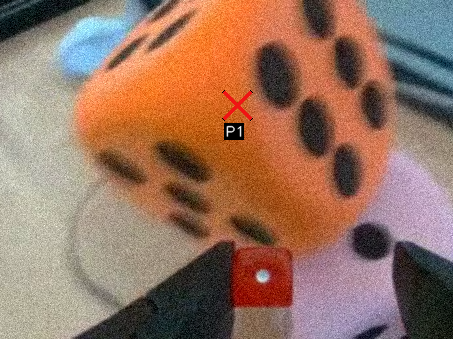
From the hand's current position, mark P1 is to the left.
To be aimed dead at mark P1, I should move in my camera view up.
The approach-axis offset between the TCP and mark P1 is 0.3 in.
